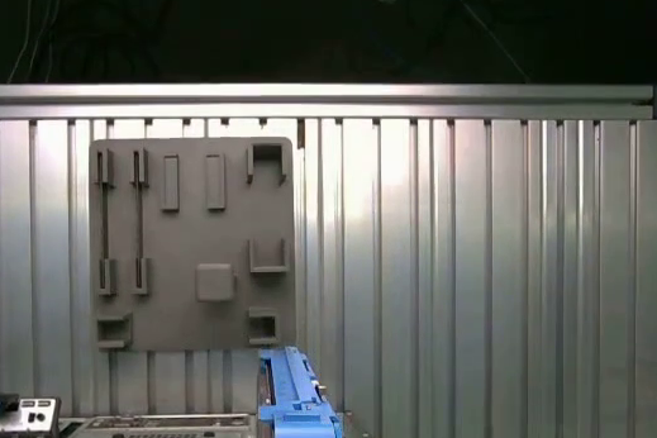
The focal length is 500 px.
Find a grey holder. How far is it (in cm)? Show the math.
Pixel: (191, 215)
Opposite edges: (191, 140), (193, 349)
Apparent span = sqrt((193 - 191)^2 + (349 - 140)^2) = 209 px
True span: about 21.5 cm
Distance from the camera = focal length * true span / apparent span = 500 * 21.5 / 209 = 51.4 cm
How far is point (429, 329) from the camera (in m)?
0.531
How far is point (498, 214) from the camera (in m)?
0.531
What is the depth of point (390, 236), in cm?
52.9
